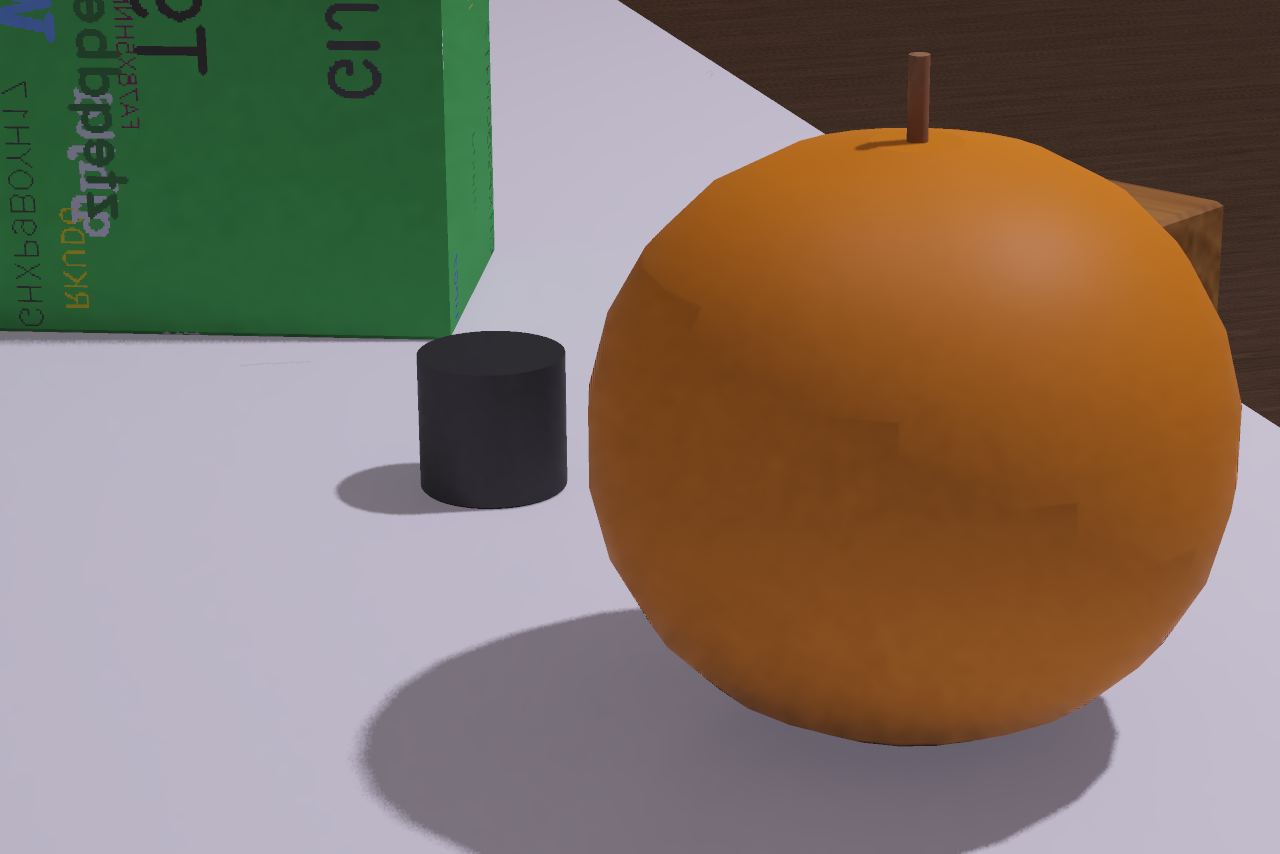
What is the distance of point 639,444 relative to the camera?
32.8 centimetres

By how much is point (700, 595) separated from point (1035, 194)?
0.191 feet

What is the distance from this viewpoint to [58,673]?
14.64 inches

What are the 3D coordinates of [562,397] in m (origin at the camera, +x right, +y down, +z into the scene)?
(-0.011, -0.004, 0.429)

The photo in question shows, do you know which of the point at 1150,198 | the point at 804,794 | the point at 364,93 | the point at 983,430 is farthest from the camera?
the point at 364,93

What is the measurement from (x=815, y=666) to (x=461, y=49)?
0.702 feet

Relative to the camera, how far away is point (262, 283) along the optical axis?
50.4cm

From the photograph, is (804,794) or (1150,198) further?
(1150,198)

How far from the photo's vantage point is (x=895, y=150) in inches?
13.12

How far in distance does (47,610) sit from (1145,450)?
15.5 cm

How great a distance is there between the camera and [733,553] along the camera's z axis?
1.050 ft

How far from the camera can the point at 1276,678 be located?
368mm

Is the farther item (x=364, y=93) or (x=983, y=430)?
(x=364, y=93)

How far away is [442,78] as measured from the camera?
49.0cm

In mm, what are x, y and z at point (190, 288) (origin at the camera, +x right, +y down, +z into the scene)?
(-78, -24, 506)

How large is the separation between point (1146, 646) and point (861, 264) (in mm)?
57

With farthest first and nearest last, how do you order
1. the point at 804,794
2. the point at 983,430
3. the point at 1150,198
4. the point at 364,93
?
the point at 364,93 > the point at 1150,198 > the point at 804,794 > the point at 983,430

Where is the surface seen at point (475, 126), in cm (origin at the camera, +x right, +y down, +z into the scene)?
(-3.0, -5.4, 52.8)

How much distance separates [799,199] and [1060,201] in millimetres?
29

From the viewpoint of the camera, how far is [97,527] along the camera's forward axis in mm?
421

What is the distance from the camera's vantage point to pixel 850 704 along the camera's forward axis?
0.327 meters

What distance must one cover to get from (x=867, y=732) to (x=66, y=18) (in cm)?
22.5
